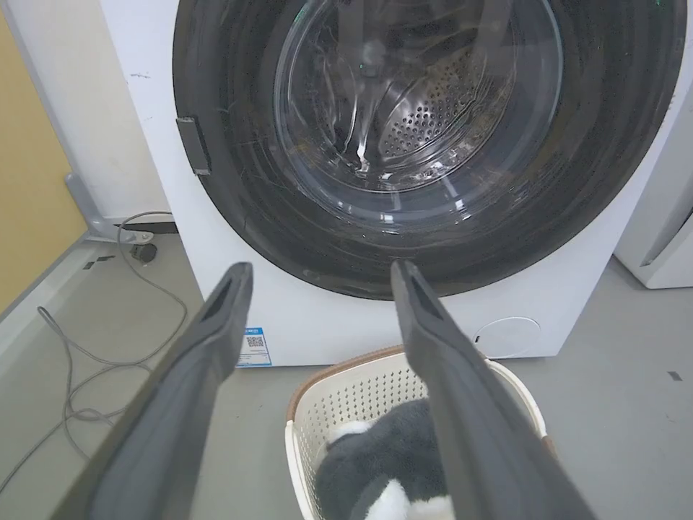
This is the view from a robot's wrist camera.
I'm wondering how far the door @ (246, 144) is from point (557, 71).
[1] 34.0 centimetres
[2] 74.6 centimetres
1
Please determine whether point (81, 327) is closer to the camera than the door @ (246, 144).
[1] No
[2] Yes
1
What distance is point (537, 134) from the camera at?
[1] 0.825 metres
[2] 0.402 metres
2
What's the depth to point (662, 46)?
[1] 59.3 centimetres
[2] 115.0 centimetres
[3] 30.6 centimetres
3
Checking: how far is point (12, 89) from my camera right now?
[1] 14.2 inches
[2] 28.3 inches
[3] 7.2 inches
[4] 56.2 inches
2
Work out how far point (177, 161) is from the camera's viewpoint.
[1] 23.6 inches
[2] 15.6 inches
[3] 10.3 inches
2
